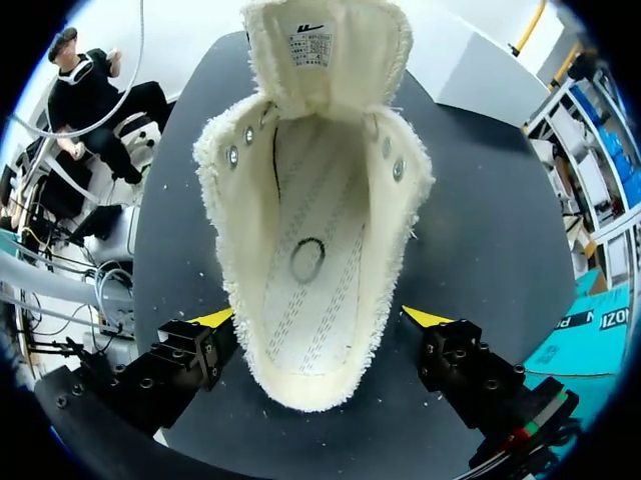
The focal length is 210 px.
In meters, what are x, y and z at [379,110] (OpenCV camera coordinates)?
(0.030, -0.064, 0.090)

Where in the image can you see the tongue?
(330, 45)

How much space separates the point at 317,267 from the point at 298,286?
18 mm

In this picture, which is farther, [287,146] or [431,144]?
[431,144]

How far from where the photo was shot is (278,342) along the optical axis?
127 millimetres

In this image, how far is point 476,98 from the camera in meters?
0.21

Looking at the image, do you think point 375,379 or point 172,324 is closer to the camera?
point 172,324

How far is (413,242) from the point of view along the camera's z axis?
16.4 centimetres

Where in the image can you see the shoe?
(315,200)

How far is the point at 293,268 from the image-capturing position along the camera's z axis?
14.4cm

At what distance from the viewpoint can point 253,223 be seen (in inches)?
4.27

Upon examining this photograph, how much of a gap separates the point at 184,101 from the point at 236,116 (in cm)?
25.9

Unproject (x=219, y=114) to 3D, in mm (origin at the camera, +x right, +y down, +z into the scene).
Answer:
(-118, -144, 198)

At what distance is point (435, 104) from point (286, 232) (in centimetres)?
28.2

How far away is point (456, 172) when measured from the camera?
0.19 m

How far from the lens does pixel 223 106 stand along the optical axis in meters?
0.20

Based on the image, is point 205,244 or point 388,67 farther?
point 205,244

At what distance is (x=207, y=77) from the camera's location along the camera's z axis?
22.8 centimetres

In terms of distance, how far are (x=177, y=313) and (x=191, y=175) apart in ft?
0.42
